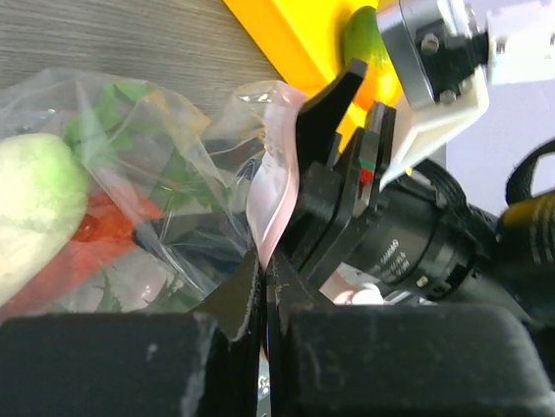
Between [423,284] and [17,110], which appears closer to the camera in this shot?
[423,284]

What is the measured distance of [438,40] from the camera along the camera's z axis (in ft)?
0.411

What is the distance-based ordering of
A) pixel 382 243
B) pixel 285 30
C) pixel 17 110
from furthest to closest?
pixel 285 30 > pixel 17 110 > pixel 382 243

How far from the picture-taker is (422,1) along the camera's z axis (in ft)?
0.397

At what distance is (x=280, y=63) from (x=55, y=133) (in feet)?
0.683

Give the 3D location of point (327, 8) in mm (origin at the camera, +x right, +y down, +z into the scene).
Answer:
(57, -228, 432)

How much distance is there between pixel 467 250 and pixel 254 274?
12.4 cm

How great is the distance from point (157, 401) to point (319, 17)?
457 millimetres

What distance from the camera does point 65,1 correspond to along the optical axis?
235mm

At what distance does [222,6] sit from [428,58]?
0.250 metres

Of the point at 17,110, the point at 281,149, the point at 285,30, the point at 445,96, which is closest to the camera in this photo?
the point at 445,96

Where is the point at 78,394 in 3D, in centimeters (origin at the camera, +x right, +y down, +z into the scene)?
(-1.5, 1.4, 2.9)

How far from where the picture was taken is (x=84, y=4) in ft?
0.800

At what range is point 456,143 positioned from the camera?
0.778 meters

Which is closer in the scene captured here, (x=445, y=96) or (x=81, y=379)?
(x=81, y=379)

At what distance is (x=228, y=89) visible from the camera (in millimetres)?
336

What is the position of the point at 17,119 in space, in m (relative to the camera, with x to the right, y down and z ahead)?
(-0.154, -0.053, 0.224)

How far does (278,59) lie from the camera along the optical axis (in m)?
0.356

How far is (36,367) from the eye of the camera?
3.0 centimetres

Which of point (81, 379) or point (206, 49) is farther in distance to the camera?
point (206, 49)

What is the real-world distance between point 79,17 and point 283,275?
234 millimetres

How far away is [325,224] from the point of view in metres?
0.145

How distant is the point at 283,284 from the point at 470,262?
0.408 feet
